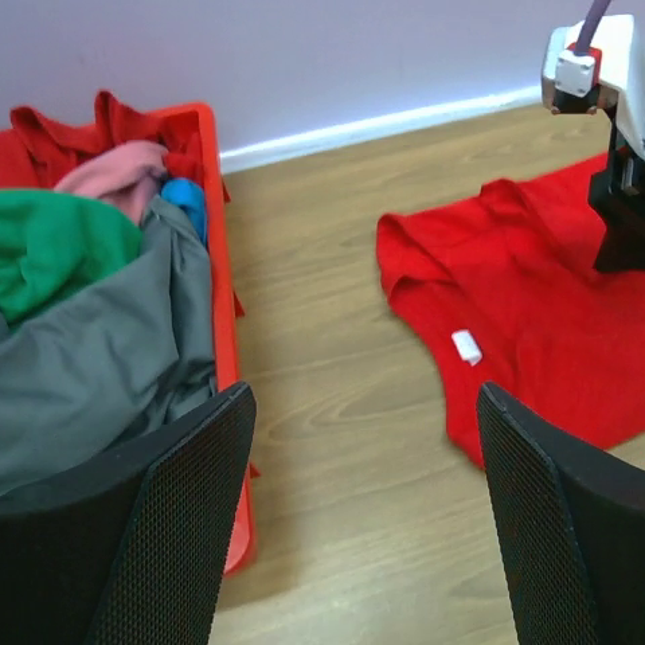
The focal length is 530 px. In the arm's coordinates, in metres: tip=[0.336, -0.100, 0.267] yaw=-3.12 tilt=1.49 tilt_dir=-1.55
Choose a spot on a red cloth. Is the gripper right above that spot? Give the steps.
Red cloth: pixel (610, 355)
Spot straight below the gripper: (398, 567)
Error right in the image ≈ 0.171 m
Error up in the image ≈ 0.149 m
Image right, in the arm's axes = (cos(yaw), sin(yaw)) = (cos(-3.12), sin(-3.12)) = (-1.000, -0.022)
Image up, in the arm's axes = (-sin(yaw), cos(yaw)) = (0.022, -1.000)
Move = error right × image right + error up × image up = 0.171 × (-1.000, -0.022) + 0.149 × (0.022, -1.000) = (-0.168, -0.153) m
Goal = tip + move = (0.336, -0.100) + (-0.168, -0.153) = (0.168, -0.253) m
Distance to move = √((-0.168)² + (-0.153)²) = 0.227 m
Lined up (within 0.02 m)? 0.227 ≥ 0.02, so no
